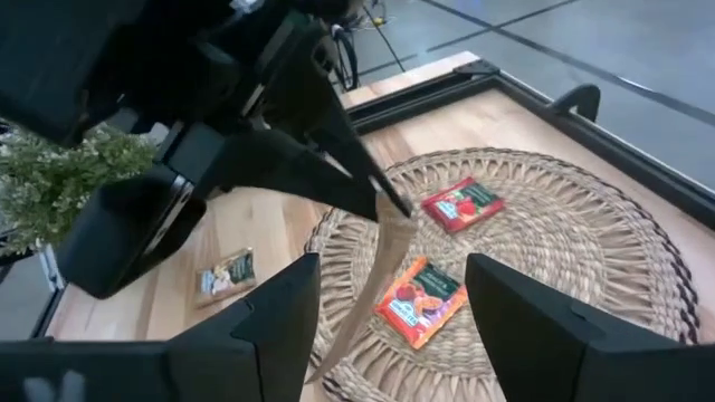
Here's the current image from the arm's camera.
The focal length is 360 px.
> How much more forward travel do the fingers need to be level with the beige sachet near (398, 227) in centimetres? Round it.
About 4 cm
